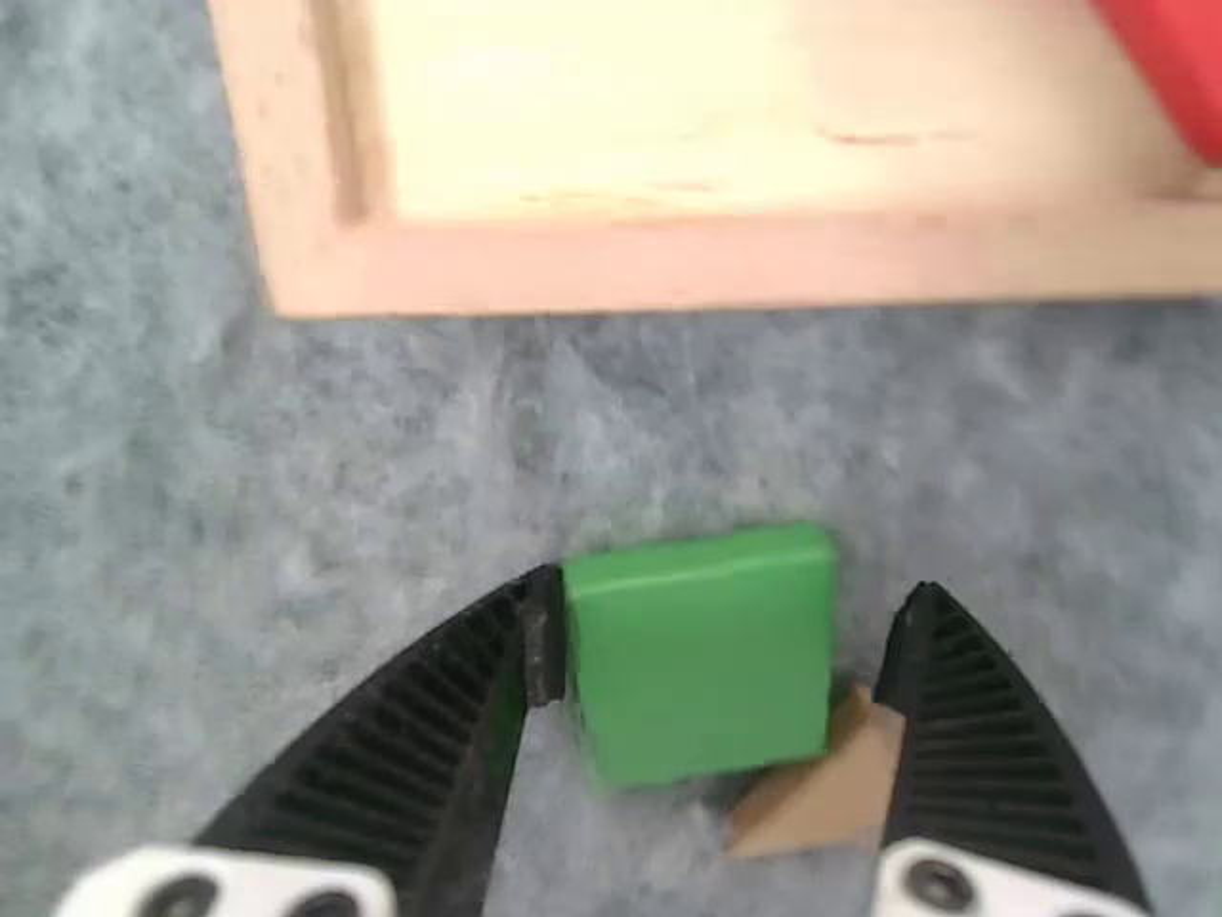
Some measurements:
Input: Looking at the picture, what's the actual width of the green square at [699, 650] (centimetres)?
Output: 3.6
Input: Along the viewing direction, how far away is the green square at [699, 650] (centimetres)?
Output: 11.7
